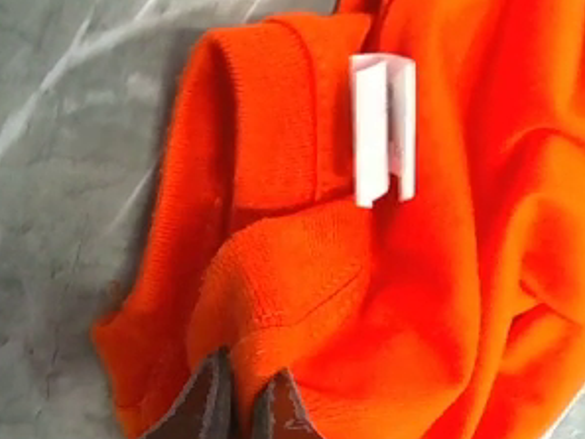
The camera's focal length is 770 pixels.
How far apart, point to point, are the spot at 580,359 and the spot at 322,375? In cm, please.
10.5
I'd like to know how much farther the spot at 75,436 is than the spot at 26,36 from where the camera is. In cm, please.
3.8
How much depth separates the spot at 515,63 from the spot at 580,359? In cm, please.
4.6
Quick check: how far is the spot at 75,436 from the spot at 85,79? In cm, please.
8.3
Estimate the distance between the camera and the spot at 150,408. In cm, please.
17.0
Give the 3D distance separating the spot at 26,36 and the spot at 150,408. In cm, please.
8.2
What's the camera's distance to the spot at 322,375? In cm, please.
15.5
